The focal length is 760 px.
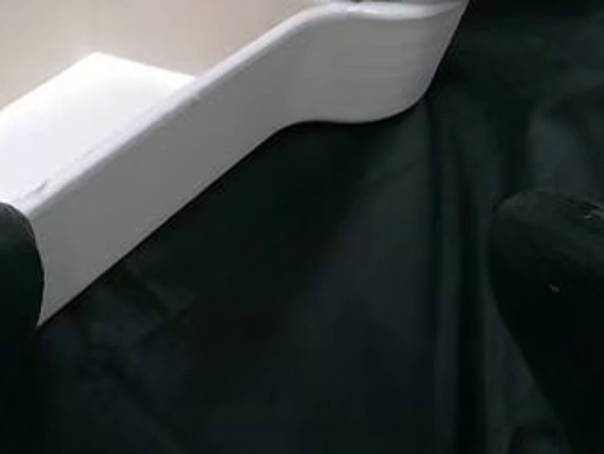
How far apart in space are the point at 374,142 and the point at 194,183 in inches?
2.64

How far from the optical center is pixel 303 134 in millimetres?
220

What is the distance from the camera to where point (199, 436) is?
160 millimetres

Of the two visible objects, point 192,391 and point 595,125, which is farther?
point 595,125

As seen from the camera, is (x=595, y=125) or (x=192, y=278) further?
(x=595, y=125)

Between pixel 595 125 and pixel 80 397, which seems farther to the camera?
pixel 595 125

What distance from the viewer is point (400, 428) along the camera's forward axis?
0.590 feet

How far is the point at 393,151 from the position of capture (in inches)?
8.87

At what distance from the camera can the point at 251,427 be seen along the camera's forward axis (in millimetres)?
167

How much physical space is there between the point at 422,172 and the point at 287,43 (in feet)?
0.23

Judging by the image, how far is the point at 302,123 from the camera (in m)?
0.22

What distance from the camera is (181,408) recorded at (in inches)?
6.39

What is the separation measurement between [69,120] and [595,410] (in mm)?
151

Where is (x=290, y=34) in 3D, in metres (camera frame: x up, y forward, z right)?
(0.045, 0.173, -0.003)

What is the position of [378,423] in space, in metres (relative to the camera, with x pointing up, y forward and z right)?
(-0.045, 0.179, 0.017)

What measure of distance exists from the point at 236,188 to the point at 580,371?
5.14 inches

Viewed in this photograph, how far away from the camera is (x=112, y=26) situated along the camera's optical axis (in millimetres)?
202

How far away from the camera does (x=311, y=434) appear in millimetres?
171

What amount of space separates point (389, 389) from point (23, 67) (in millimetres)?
123

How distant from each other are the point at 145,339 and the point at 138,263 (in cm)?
2.0

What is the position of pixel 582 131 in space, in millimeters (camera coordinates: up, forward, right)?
(31, 249, 88)
